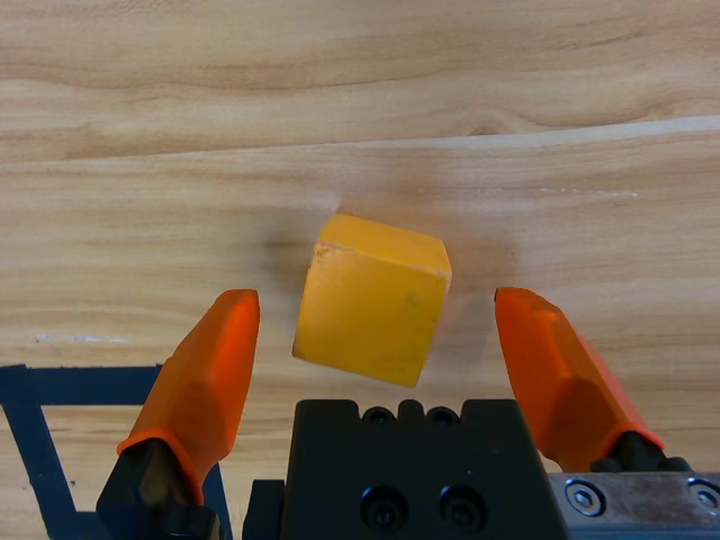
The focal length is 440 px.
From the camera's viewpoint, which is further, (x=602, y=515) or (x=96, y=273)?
(x=96, y=273)

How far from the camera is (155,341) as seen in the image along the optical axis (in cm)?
18.5

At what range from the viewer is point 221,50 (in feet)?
0.478

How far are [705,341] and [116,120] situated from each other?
0.230 metres

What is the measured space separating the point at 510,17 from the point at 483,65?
1.5 centimetres

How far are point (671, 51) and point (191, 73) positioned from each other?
0.153m

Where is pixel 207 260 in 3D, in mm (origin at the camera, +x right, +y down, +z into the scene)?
(-59, -7, 171)

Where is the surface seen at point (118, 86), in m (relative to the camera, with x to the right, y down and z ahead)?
(-0.084, -0.068, 0.153)

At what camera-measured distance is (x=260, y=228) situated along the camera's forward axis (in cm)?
16.4

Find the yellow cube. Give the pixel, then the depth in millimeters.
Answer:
(374, 299), 127 millimeters

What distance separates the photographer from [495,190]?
0.151 m

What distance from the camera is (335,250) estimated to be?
0.124 m

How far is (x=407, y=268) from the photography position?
0.123 meters

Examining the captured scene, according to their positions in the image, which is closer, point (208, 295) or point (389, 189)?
point (389, 189)

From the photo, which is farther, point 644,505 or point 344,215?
point 344,215

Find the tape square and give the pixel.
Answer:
(35, 389)

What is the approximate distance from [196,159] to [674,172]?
0.536ft

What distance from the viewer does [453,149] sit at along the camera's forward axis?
148mm

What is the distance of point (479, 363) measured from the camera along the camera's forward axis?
17.3 cm
